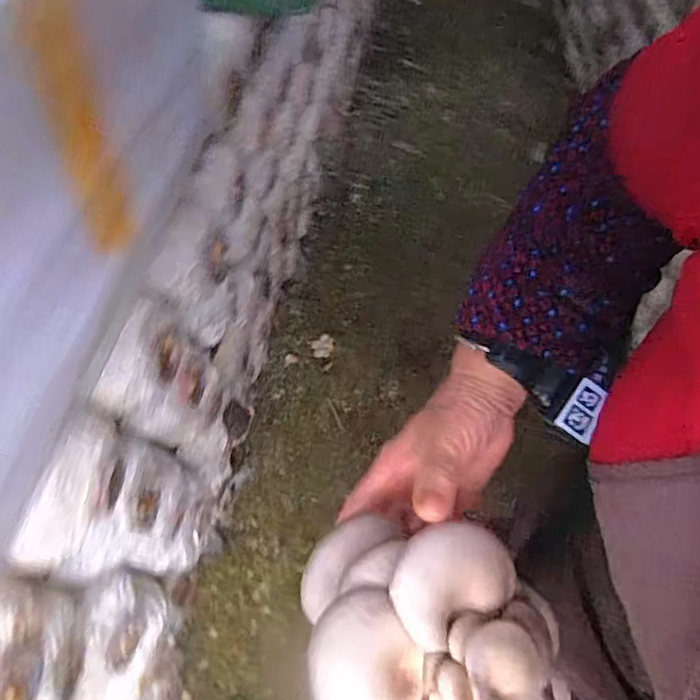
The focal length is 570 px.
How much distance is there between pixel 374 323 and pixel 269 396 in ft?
1.28

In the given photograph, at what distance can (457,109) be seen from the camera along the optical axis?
2.37 m

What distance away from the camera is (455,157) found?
2.11 metres

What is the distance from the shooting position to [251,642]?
3.560 feet

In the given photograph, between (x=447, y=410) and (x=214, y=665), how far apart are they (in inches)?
36.08

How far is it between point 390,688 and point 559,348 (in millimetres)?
206

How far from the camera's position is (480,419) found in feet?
1.18

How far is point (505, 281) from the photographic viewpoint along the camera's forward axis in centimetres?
36.4

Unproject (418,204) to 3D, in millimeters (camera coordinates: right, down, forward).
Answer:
(219, -474, 1805)

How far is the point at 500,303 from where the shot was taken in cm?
36.5

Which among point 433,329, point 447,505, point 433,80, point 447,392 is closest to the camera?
point 447,505

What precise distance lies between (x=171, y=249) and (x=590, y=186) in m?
0.47

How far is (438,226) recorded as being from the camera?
1.78 meters

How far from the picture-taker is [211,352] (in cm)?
84.4

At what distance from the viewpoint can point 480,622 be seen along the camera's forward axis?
0.956 ft

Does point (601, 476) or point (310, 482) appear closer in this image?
point (601, 476)

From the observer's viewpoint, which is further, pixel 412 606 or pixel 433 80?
pixel 433 80

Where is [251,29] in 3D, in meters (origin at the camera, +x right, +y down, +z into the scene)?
(-0.146, -0.476, 0.804)

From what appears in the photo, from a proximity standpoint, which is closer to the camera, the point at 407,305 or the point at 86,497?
the point at 86,497

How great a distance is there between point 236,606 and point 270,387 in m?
0.49

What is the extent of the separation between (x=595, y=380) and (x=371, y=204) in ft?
4.92

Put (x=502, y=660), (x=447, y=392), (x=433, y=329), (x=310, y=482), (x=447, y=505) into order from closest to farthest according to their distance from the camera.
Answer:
(x=502, y=660) → (x=447, y=505) → (x=447, y=392) → (x=310, y=482) → (x=433, y=329)

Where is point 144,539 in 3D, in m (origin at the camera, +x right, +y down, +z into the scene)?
(-0.236, 0.214, 0.671)
